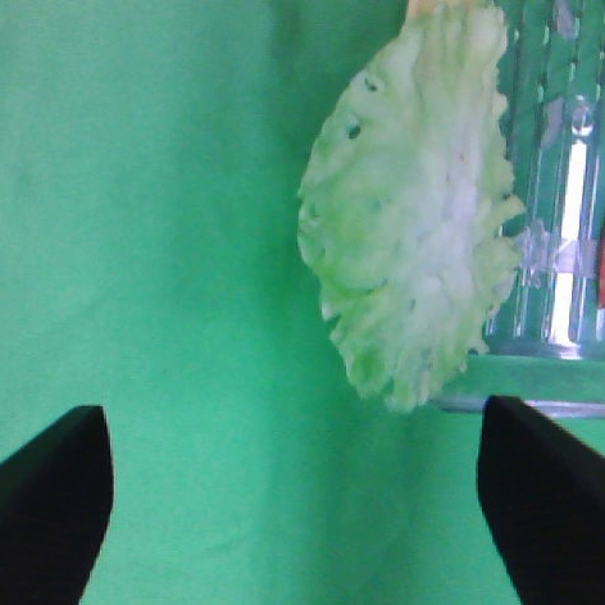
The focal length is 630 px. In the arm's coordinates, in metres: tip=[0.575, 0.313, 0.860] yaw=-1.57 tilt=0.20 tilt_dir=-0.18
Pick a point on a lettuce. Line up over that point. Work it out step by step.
Lettuce: at (418, 219)
Where the gripper would land: (274, 308)
Gap right in the picture ≈ 0.040 m
Gap up in the picture ≈ 0.039 m
Picture right, in the arm's axes = (cos(yaw), sin(yaw)) = (cos(-1.57), sin(-1.57)) = (0.001, -1.000)
Picture up, in the arm's axes = (-sin(yaw), cos(yaw)) = (1.000, 0.001)
Move = gap right × picture right + gap up × picture up = 0.040 × (0.001, -1.000) + 0.039 × (1.000, 0.001) = (0.039, -0.040) m
Goal = tip + move = (0.575, 0.313) + (0.039, -0.040) = (0.614, 0.273) m
Length of the move = √(0.039² + (-0.040)²) = 0.056 m
Lined up to begin with (within 0.02 m)? 0.056 ≥ 0.02, so no
